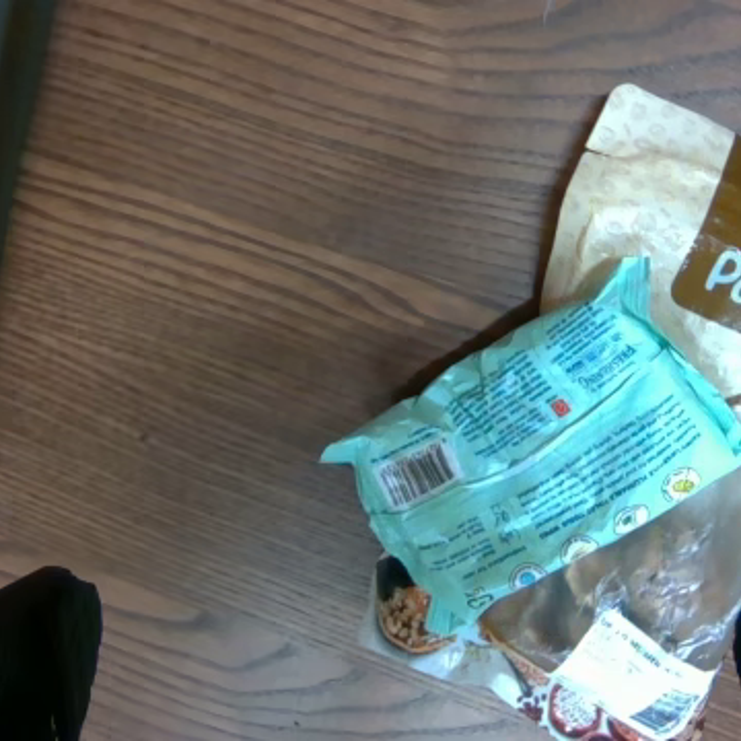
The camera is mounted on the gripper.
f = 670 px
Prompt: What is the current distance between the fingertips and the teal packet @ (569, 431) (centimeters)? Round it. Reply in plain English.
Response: 13 cm.

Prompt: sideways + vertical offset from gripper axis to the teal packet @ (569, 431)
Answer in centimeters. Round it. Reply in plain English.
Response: The gripper should go 5 cm to the right and 4 cm down.

